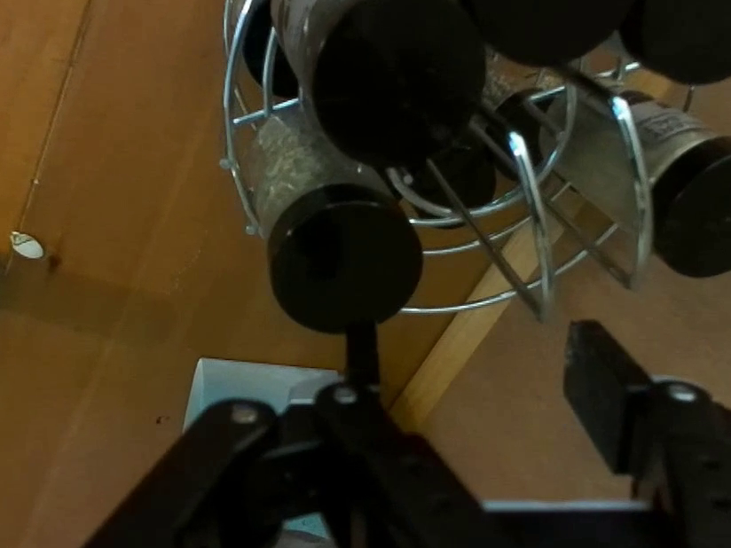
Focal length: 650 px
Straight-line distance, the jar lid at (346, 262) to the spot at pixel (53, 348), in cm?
34
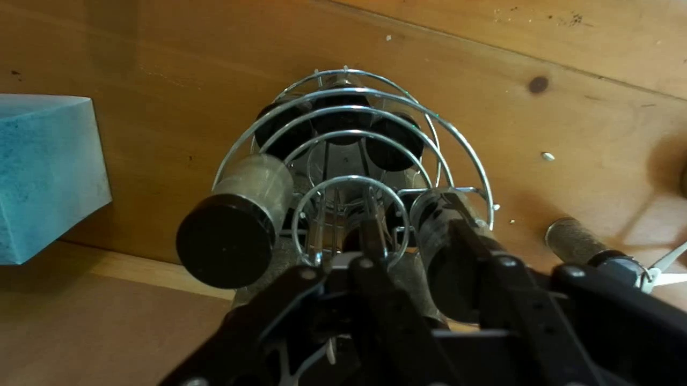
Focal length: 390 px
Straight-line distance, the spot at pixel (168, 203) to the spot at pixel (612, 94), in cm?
45
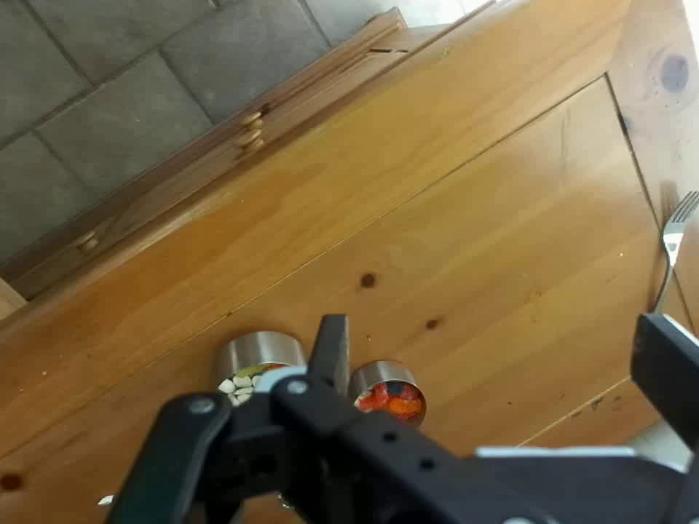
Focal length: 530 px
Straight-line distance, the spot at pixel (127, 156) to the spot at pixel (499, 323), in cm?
103
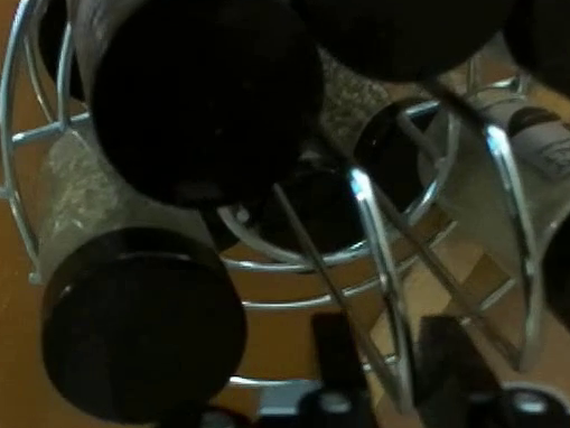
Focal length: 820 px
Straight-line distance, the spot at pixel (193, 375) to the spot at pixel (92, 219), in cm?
4
